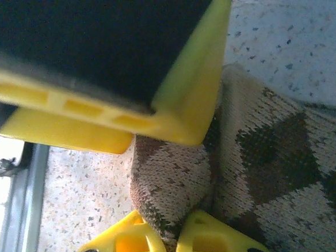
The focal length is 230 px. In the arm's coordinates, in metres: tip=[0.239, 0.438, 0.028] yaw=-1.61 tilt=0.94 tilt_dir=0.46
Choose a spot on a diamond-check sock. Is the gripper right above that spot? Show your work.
Diamond-check sock: pixel (273, 155)
Where the gripper would land: (195, 222)
Gap right in the picture ≈ 0.040 m
Gap up in the picture ≈ 0.027 m
Picture right, in the arm's axes = (cos(yaw), sin(yaw)) = (cos(-1.61), sin(-1.61)) = (-0.039, -0.999)
Picture up, in the arm's axes = (-sin(yaw), cos(yaw)) = (0.999, -0.039)
Move = gap right · picture right + gap up · picture up = 0.040 · (-0.039, -0.999) + 0.027 · (0.999, -0.039) = (0.025, -0.041) m
New position = tip + move = (0.239, 0.438) + (0.025, -0.041) = (0.264, 0.397) m
Distance to move = √(0.025² + (-0.041)²) = 0.048 m
Lined up (within 0.02 m)? 0.048 ≥ 0.02, so no
